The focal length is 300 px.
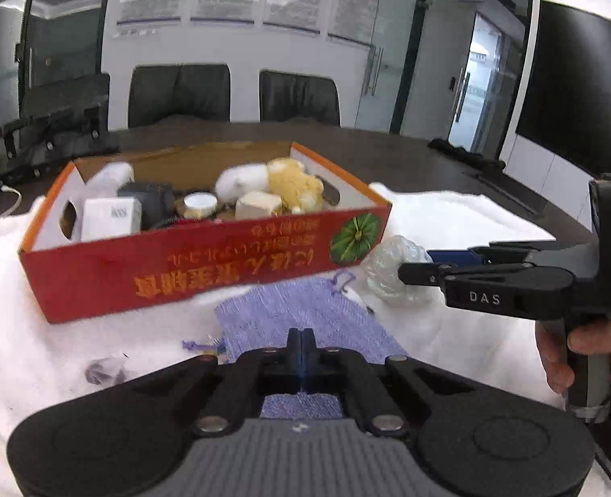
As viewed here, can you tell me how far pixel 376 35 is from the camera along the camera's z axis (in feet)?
8.348

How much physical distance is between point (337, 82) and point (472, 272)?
3097mm

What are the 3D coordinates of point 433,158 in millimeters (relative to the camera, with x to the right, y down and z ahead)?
(420, -300, 901)

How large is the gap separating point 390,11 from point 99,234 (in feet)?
11.540

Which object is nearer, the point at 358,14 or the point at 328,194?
the point at 328,194

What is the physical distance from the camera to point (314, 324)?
0.589 feet

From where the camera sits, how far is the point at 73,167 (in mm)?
279

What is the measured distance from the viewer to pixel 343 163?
2.050 ft

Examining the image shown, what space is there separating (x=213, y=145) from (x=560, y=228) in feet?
3.027

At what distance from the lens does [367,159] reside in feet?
2.283

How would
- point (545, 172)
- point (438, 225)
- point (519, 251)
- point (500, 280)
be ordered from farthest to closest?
point (545, 172) → point (438, 225) → point (519, 251) → point (500, 280)

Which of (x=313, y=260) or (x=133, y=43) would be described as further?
(x=133, y=43)

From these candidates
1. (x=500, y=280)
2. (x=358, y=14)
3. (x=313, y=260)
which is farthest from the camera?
(x=358, y=14)

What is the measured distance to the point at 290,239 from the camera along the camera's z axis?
236mm

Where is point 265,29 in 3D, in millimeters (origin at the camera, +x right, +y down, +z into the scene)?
(-353, -1995, 2198)

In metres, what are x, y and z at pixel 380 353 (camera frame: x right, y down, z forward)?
(0.042, 0.058, 0.158)

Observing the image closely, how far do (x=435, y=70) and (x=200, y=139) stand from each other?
3.552 m

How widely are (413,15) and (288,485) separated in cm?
383.7

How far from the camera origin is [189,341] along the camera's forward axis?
0.193 meters

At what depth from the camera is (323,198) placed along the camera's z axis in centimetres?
35.5

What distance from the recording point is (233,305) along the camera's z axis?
19.3 cm

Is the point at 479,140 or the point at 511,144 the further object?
the point at 479,140

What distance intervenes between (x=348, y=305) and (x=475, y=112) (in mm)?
4593
